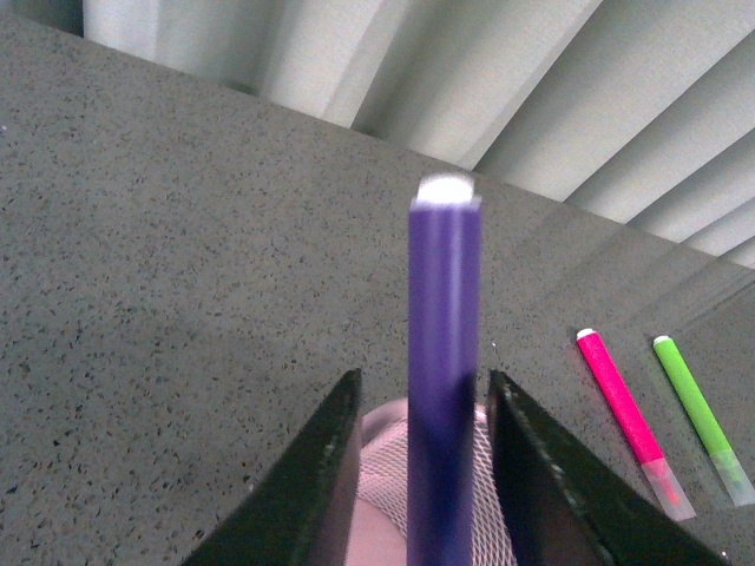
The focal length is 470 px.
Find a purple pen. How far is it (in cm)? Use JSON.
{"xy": [446, 211], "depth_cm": 9.0}
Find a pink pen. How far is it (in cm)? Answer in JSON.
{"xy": [673, 498], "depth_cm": 30.8}
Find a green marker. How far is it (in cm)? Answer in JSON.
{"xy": [722, 454], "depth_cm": 34.9}
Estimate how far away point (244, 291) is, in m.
0.25
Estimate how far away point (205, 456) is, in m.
0.19
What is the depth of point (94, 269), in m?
0.22
